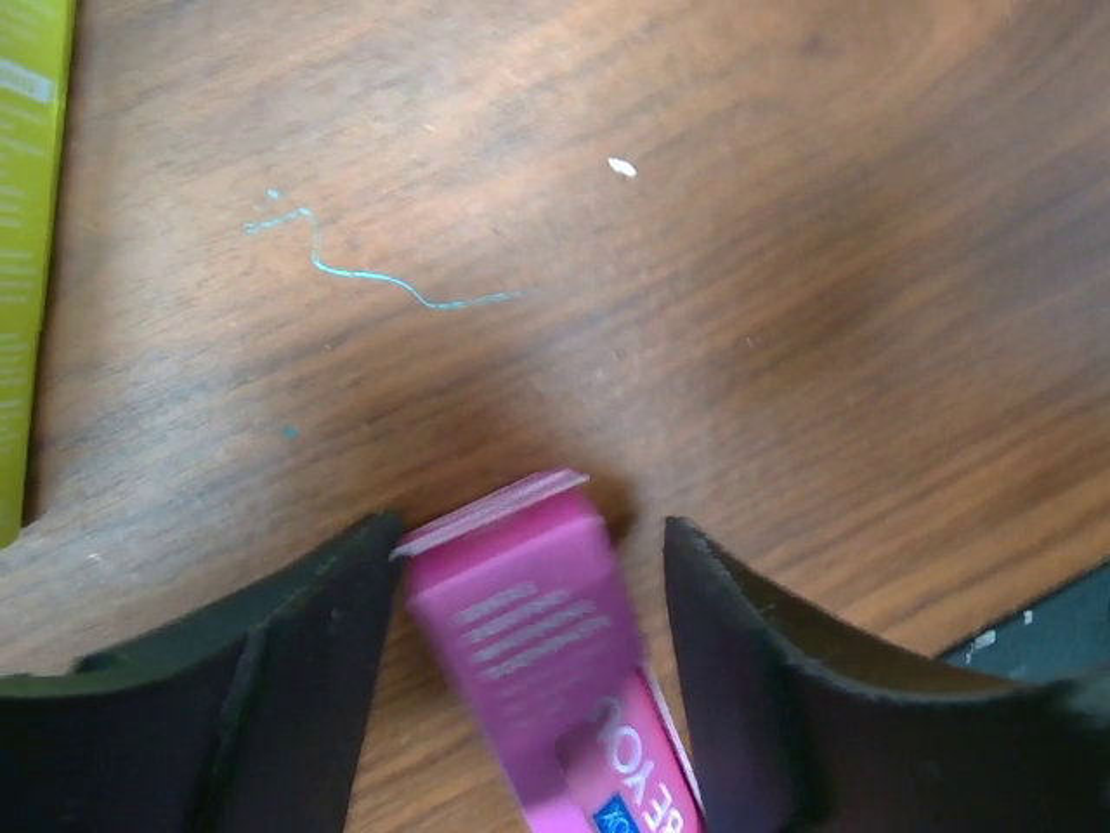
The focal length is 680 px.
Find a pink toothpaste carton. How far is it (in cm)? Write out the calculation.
Position in the image: (517, 599)
Edges: (471, 704), (641, 644)
Size in pixels = √((641 - 471)² + (704 - 644)²) = 180 px
True size ≈ 3.5 cm
Distance from the camera = focal length × true size / size in pixels = 680 × 3.5 / 180 = 13.2 cm
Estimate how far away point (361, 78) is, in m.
0.132
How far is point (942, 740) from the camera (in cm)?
4.5
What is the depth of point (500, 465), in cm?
15.5
